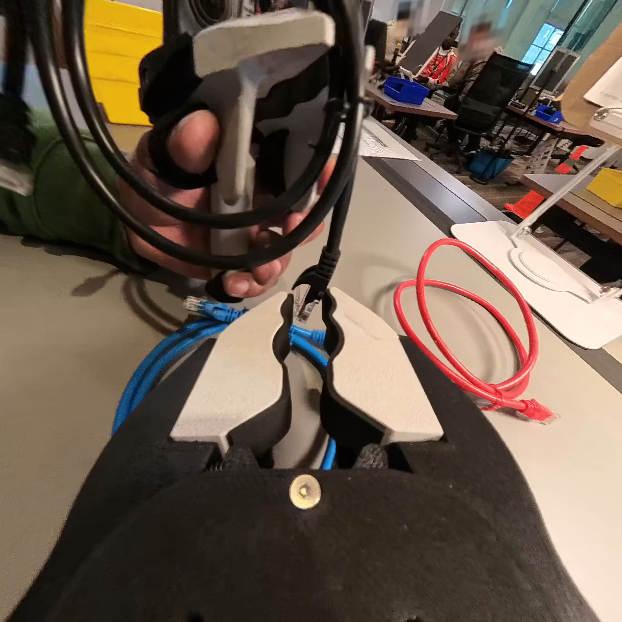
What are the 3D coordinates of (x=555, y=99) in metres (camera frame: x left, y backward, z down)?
(-2.835, -3.031, -2.455)

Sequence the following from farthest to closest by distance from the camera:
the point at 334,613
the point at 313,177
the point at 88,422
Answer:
the point at 88,422 > the point at 313,177 > the point at 334,613

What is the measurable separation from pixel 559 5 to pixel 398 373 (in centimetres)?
748.2

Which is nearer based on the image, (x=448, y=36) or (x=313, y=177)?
(x=313, y=177)

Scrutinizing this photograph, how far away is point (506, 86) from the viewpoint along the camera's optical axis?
107.03 inches

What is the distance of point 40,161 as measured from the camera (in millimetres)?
181

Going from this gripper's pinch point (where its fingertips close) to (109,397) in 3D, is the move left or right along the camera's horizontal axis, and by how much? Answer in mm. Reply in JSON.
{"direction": "left", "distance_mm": 122}

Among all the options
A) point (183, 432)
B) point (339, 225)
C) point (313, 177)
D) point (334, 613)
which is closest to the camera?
point (334, 613)

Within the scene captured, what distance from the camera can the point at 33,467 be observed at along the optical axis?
0.435 ft

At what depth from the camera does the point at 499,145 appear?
10.440 ft

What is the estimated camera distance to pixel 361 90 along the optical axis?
8.7cm

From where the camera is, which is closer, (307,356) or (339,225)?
(339,225)

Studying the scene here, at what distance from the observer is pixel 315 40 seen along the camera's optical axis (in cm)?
7.7

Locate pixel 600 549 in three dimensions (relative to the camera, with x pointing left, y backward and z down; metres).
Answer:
(-0.183, -0.164, 0.150)

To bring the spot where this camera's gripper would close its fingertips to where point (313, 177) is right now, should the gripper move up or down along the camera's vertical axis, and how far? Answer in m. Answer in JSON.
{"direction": "up", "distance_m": 0.042}

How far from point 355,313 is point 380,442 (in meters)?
0.054

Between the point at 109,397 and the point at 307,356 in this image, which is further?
the point at 307,356

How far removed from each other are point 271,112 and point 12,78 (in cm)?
11.3

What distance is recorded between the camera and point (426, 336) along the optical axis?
0.813 feet

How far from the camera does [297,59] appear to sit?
0.085 metres

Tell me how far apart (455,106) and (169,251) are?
13.747ft

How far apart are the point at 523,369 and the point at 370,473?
0.766ft

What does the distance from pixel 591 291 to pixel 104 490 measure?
0.519m

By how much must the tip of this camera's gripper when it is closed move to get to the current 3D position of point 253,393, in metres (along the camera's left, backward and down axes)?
(0.015, 0.070, 0.032)

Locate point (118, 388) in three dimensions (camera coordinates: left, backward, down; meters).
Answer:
(0.121, -0.164, 0.049)

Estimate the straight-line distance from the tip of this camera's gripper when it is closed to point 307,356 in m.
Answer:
0.077

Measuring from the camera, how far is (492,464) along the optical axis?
2.28 inches
